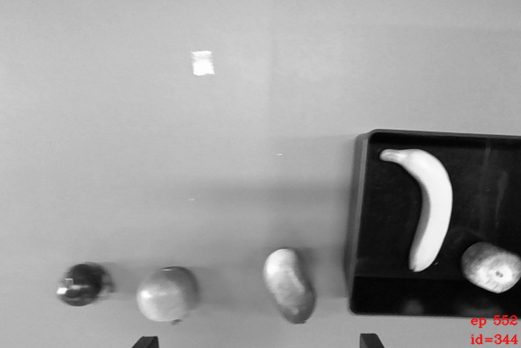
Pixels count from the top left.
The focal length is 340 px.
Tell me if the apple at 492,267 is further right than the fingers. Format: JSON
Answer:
{"result": true}
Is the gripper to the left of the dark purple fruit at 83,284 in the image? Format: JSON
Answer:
{"result": false}
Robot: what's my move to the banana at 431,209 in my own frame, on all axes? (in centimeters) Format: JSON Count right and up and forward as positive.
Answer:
{"right_cm": 22.3, "up_cm": 4.0, "forward_cm": 32.7}
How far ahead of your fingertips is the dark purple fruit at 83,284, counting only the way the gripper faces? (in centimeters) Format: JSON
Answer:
{"result_cm": 32.4}
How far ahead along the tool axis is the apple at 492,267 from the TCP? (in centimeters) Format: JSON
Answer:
{"result_cm": 30.8}
